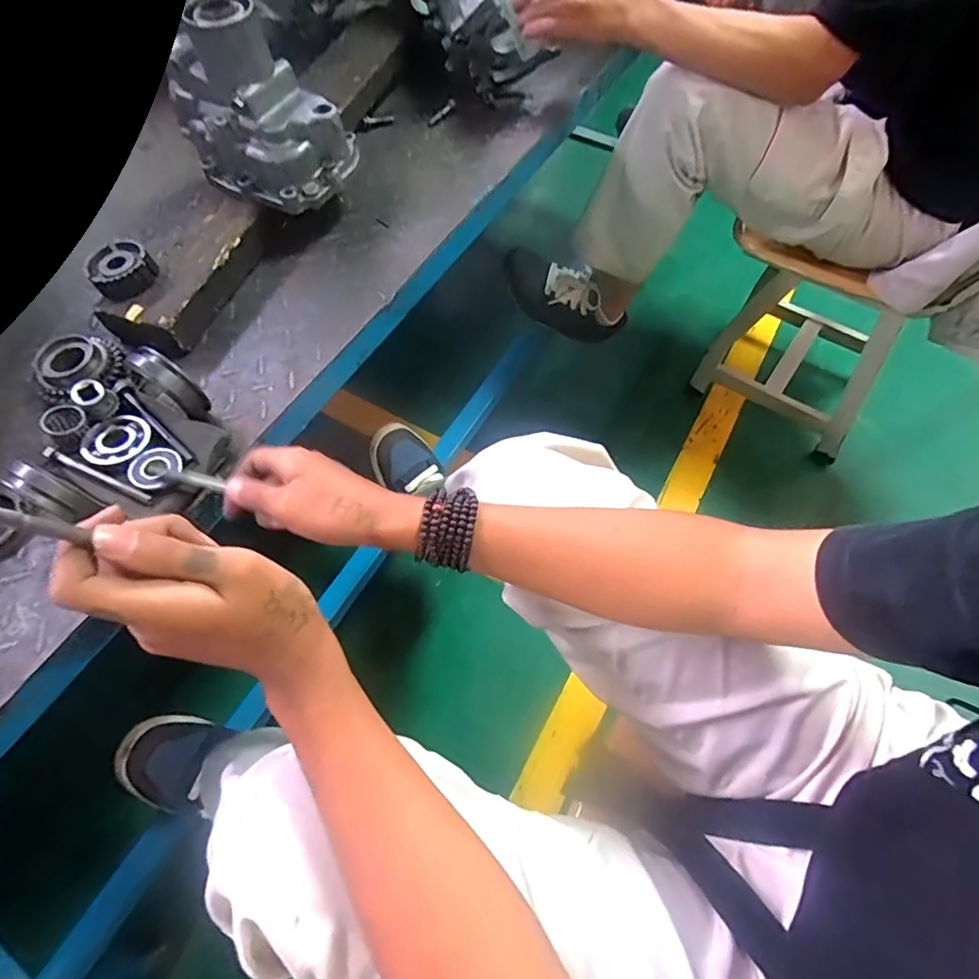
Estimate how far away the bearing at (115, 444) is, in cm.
43.8
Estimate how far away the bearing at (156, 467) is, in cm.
42.9
